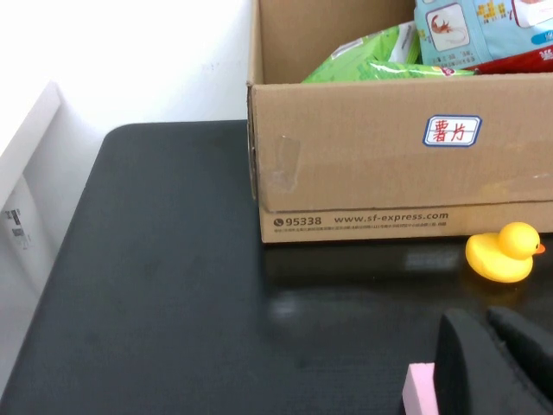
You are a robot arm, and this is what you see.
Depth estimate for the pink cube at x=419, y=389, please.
around 288 millimetres
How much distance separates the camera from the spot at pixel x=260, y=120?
around 347 millimetres
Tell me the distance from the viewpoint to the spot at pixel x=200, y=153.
around 542 millimetres
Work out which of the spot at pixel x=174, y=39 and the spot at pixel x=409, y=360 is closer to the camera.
the spot at pixel x=409, y=360
